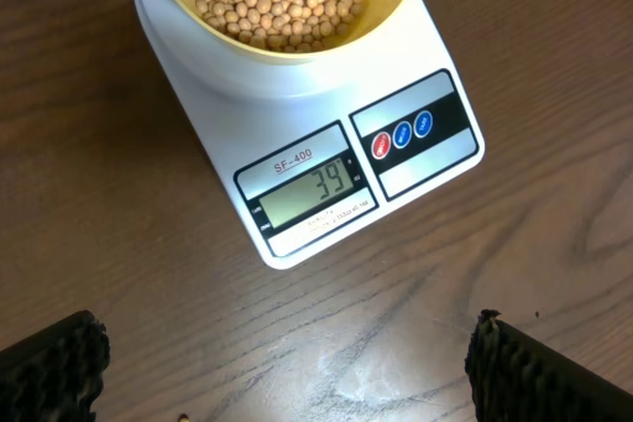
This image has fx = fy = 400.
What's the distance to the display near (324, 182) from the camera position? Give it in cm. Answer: 22.7
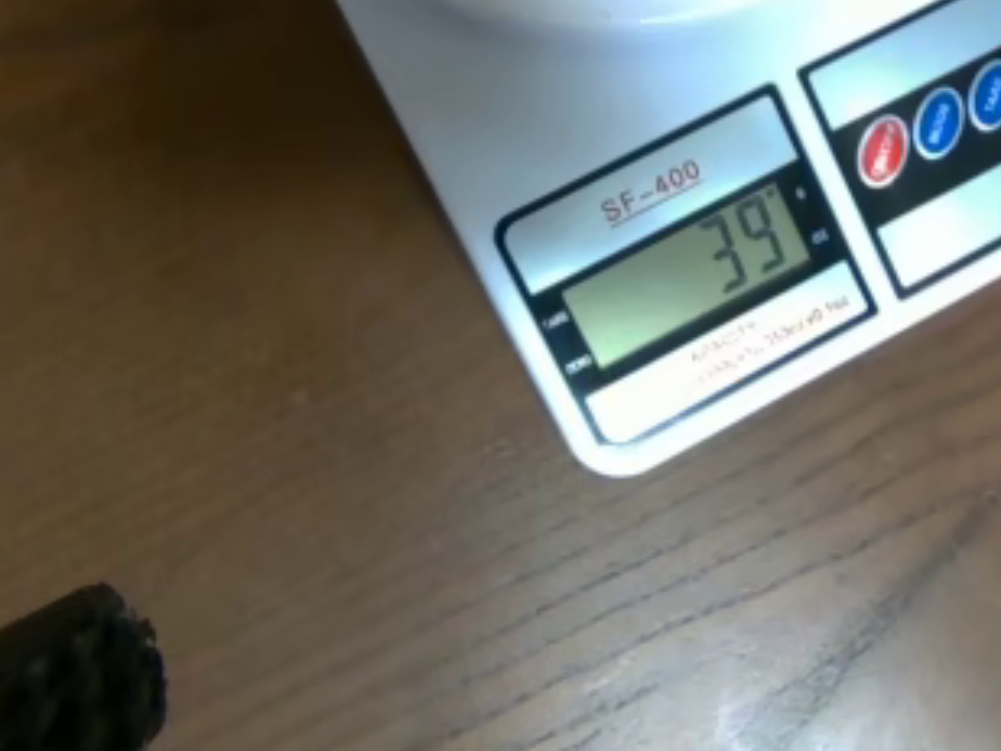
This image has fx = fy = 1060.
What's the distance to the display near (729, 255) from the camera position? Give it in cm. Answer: 22.7
